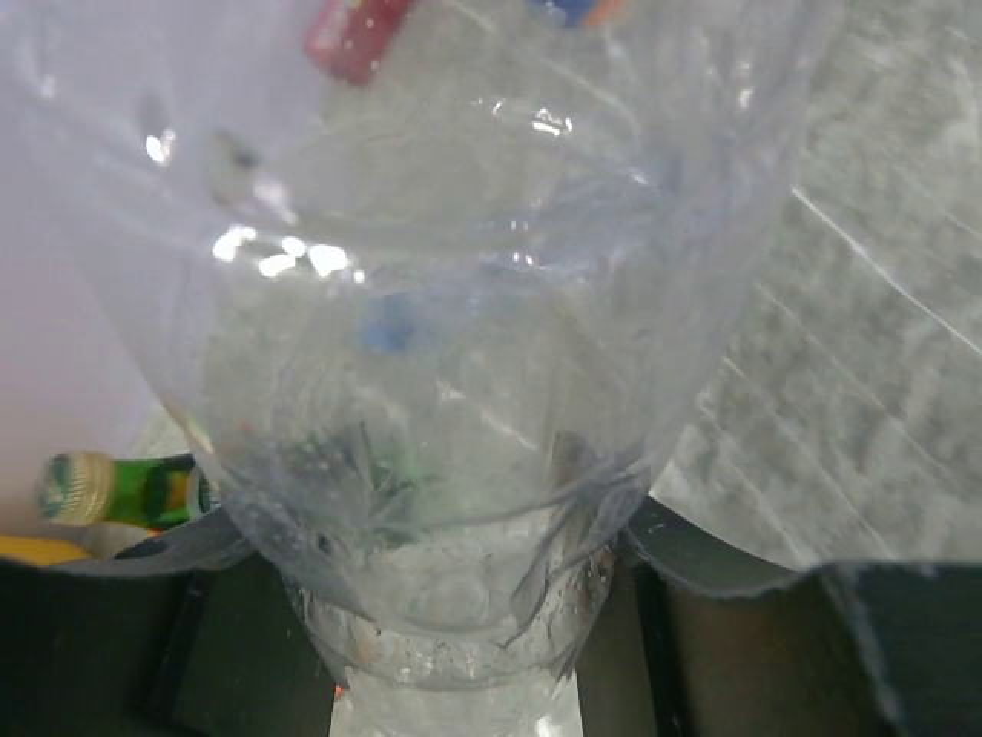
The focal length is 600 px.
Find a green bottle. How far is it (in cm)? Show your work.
Position in the image: (86, 487)
Opposite edges: (127, 522), (128, 459)
Size in the image = √((128 - 127)² + (522 - 459)²) = 63 px
True size ≈ 2.6 cm
Depth = focal length × true size / size in the image = 600 × 2.6 / 63 = 24.8 cm
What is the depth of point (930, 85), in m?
0.270
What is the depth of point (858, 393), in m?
0.258
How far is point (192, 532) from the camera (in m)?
0.083
